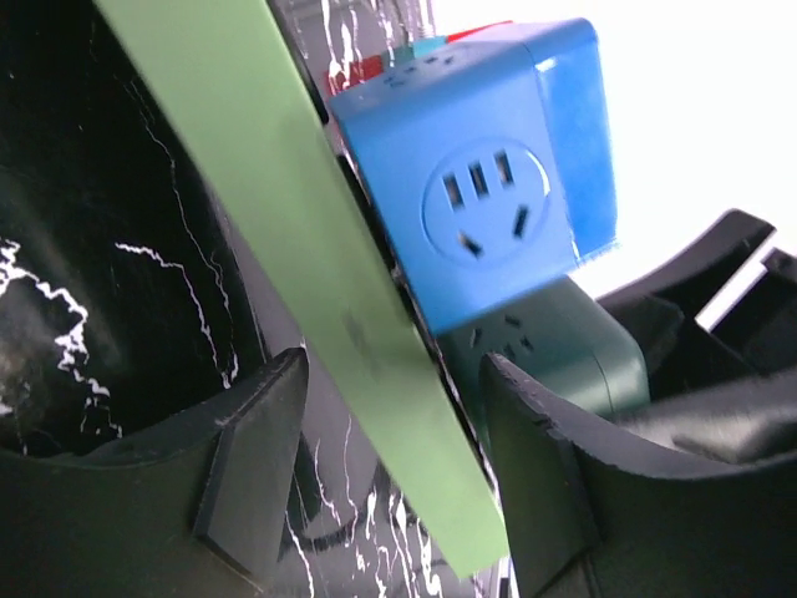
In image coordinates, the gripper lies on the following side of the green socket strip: right.
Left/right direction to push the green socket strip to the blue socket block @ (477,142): right.
